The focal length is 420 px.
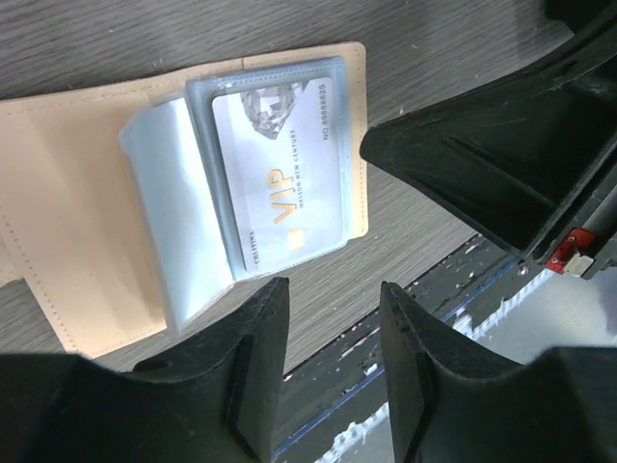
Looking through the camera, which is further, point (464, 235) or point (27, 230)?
point (464, 235)

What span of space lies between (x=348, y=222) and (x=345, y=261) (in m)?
0.04

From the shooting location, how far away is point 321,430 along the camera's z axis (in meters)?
0.31

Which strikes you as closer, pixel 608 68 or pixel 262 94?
pixel 608 68

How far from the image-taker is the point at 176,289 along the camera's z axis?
0.18 metres

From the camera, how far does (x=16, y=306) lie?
17.0cm

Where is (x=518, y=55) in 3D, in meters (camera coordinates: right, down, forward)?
(0.134, -0.113, 0.256)

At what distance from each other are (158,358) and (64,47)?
0.12 meters

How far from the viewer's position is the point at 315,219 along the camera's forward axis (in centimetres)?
21.0

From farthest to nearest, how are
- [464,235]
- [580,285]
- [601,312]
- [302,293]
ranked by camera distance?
[601,312] > [580,285] > [464,235] > [302,293]

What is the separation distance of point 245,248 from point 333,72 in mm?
88

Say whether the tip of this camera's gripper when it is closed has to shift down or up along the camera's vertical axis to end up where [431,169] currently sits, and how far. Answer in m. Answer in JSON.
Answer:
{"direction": "up", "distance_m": 0.044}

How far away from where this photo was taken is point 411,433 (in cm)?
7.8

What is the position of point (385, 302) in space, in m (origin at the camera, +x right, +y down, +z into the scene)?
(0.022, 0.020, 0.117)

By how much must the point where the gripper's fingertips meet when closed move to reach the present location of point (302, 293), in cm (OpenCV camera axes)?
(-1.2, 1.8, 9.9)

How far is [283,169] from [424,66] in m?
0.10

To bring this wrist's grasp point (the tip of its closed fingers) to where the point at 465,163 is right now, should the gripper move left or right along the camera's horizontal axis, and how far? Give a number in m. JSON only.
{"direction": "right", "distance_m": 0.051}

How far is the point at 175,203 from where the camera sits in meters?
0.17

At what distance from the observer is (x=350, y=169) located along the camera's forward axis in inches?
8.37

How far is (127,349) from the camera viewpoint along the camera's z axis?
20.3cm

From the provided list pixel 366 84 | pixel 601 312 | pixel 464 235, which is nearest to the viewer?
pixel 366 84

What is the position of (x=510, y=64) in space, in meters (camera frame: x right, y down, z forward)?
(0.129, -0.106, 0.255)

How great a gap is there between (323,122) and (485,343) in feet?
1.05

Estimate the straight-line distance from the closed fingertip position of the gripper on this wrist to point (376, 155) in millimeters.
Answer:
58

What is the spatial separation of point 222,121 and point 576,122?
0.13 m

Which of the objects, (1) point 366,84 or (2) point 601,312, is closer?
(1) point 366,84

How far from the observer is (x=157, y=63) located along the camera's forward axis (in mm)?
159
